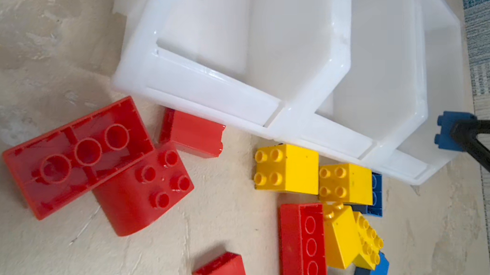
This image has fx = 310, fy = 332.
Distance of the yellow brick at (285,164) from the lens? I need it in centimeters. 22.4 centimeters
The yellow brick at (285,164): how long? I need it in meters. 0.046 meters
